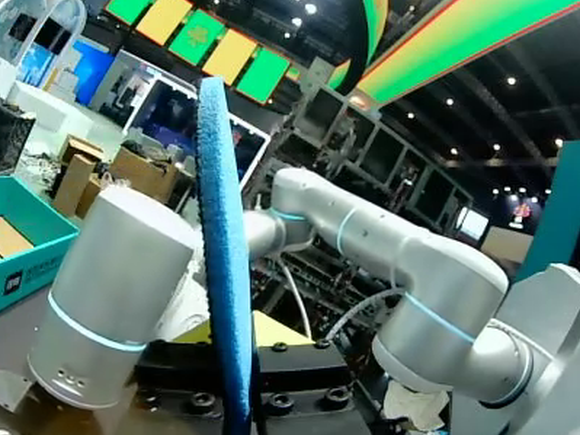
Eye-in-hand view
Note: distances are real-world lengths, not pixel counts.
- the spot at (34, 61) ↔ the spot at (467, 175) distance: 10.4 m.
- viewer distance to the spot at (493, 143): 6.2 m.
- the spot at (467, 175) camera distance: 7.4 m.
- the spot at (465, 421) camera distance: 0.4 m.
